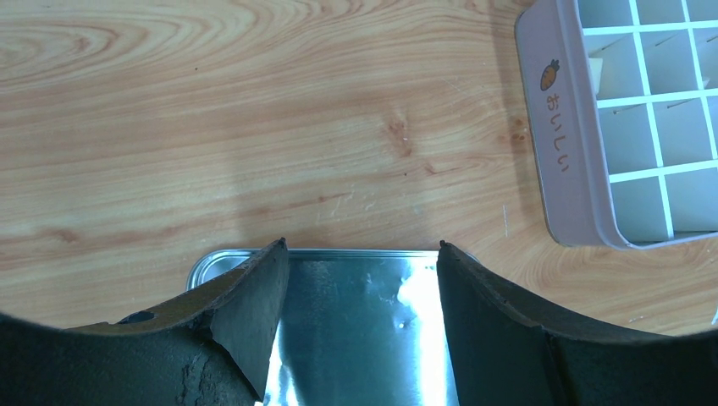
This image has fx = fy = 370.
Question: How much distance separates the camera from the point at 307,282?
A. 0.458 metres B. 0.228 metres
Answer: B

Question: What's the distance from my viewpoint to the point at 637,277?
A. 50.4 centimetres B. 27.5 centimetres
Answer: B

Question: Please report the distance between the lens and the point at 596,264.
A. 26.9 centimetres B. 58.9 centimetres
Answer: A

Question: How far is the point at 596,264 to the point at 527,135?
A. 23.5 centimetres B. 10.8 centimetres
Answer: B

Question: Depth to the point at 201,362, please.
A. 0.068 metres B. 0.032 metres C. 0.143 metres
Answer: A

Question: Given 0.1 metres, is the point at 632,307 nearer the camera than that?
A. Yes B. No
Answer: B

